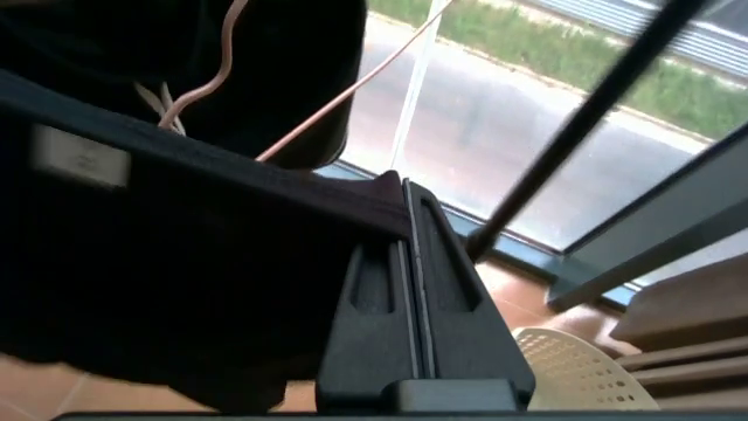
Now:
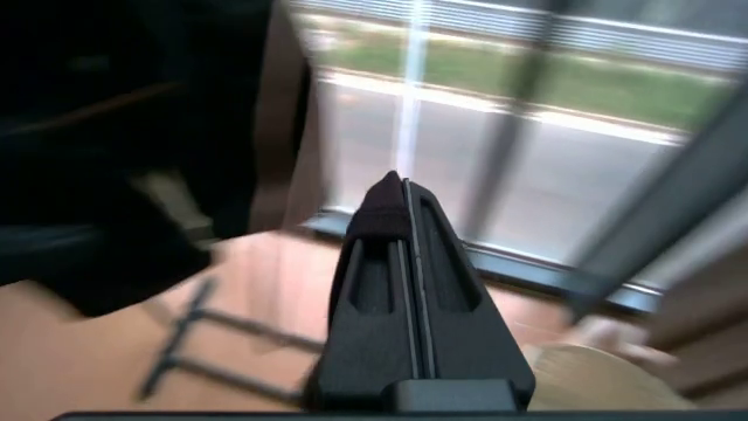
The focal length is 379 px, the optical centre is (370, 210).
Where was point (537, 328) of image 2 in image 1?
[522, 308]
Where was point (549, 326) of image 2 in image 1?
[533, 308]
